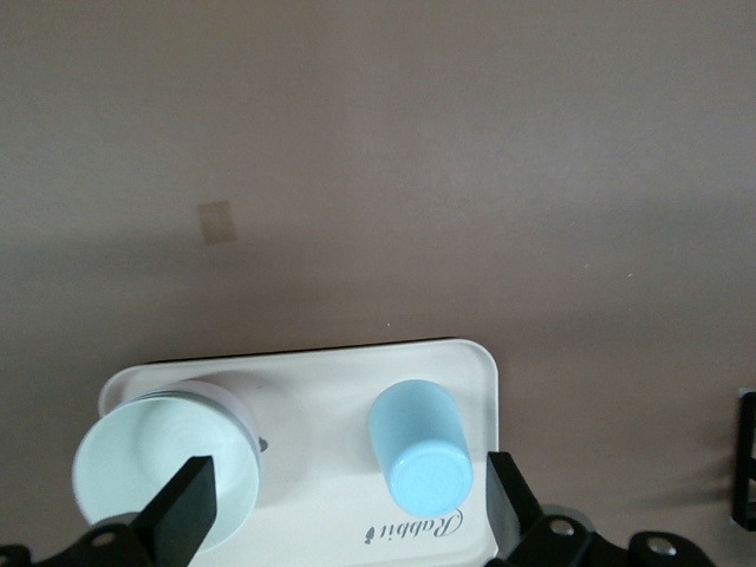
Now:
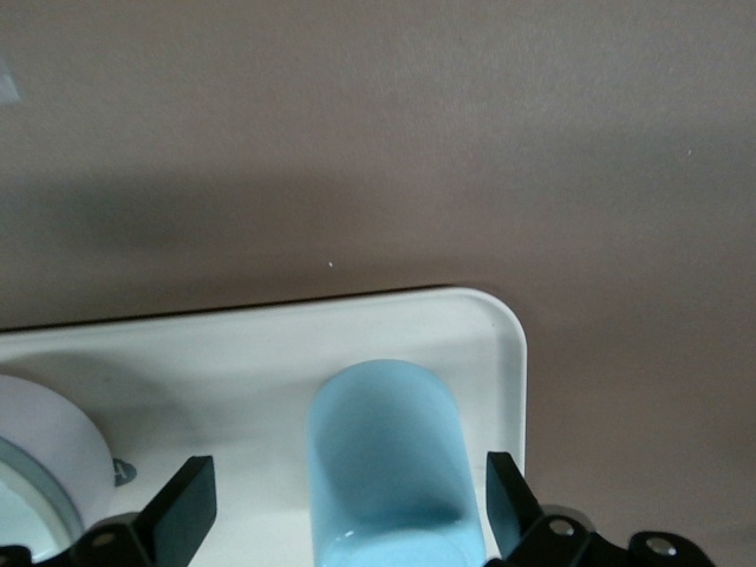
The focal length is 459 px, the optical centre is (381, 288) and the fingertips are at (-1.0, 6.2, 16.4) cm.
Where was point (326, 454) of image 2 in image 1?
[388, 425]
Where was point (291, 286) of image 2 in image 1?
[365, 336]
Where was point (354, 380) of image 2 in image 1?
[400, 390]
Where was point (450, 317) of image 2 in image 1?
[453, 355]
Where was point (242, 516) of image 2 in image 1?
[328, 477]
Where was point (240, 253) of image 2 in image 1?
[339, 318]
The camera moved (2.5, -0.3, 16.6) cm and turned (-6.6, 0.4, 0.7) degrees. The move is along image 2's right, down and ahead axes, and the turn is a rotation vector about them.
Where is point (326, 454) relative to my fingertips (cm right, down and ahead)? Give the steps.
Same point in image 1: (388, 425)
Lens distortion: small
With the camera's turn undone = (388, 425) rotated by (6.6, -0.4, -0.7) degrees = (386, 369)
Disparity in y = 369 - 454 = -85 px
Pixels from centre = 369 - 288 = 81 px
Depth = (focal length × move down - pixels from centre × move ahead) / disparity = (459 × (-0.3) - 81 × 16.6) / (-85) = (-137.7 - 1344.6) / (-85) = -1482.3 / (-85) = 17.4 cm
Right of the camera = (x - centre x) × depth / focal length = (326 - 381) × 17.4 / 459 = -2.1 cm
Down from the camera = (y - centre y) × depth / focal length = (454 - 288) × 17.4 / 459 = 6.3 cm
From the fingertips = (right, down, depth) - fingertips = (-2.1, 6.3, 17.4) - (-1.0, 6.2, 16.4) = (-1.1, 0.1, 1.0) cm
Between the fingers? maybe
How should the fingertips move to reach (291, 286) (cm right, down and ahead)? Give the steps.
Same point in image 1: (365, 336)
Lens distortion: small
With the camera's turn undone = (365, 336) rotated by (6.6, -0.4, -0.7) degrees = (362, 283)
Disparity in x = 362 - 291 = 71 px
Pixels from centre = 362 - 381 = -19 px
Depth = (focal length × move right - pixels from centre × move ahead) / disparity = (459 × 2.5 - (-19) × 16.6) / 71 = (1147.5 - (-315.4)) / 71 = 1462.9 / 71 = 20.6 cm
Right of the camera = (x - centre x) × depth / focal length = (291 - 381) × 20.6 / 459 = -4.0 cm
Down from the camera = (y - centre y) × depth / focal length = (286 - 288) × 20.6 / 459 = -0.1 cm
From the fingertips = (right, down, depth) - fingertips = (-4.0, -0.1, 20.6) - (-1.0, 6.2, 16.4) = (-3.0, -6.3, 4.2) cm
Between the fingers? no
